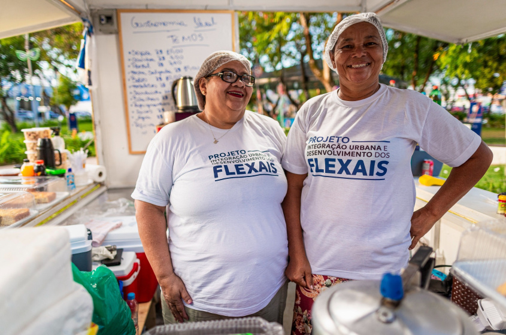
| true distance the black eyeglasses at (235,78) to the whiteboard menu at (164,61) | 1.05 m |
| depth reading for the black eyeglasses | 1.17 m |
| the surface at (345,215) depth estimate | 1.03 m |
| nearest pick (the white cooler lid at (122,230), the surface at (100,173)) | The white cooler lid at (122,230) |
